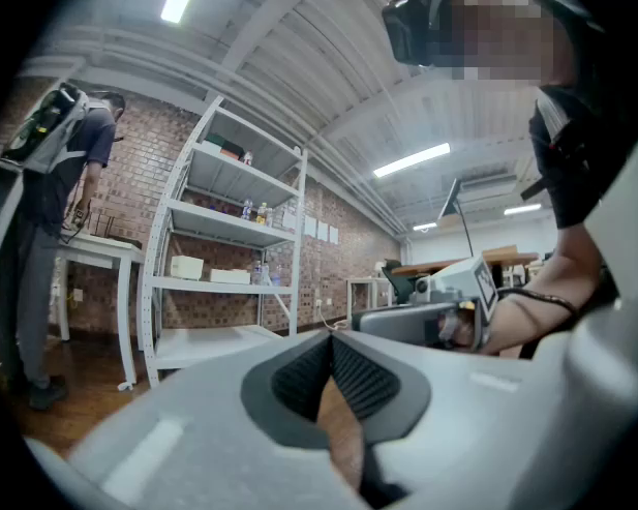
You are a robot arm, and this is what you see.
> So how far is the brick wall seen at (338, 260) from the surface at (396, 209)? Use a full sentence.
Going straight from the brick wall seen at (338, 260) to the surface at (396, 209) covers 8.6 feet.
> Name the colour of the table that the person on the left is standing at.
White
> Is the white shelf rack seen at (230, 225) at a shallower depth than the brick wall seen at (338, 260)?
Yep.
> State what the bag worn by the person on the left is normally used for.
Carrying belongings on the back
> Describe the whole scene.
A wide-angle view shows an indoor workspace with exposed brick, wood-look flooring and strip lights on the ceiling. One person stands at a table on the left, while another on the right, whose face is blurred, holds a handheld device. A metal shelving unit holding bottles and boxes stands between them, and dark gripper jaws are in the foreground.
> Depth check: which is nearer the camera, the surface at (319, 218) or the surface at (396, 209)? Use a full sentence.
Looking at the surface at (319, 218) and the surface at (396, 209), what sits nearer the lens is the surface at (319, 218).
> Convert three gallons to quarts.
12 quarts
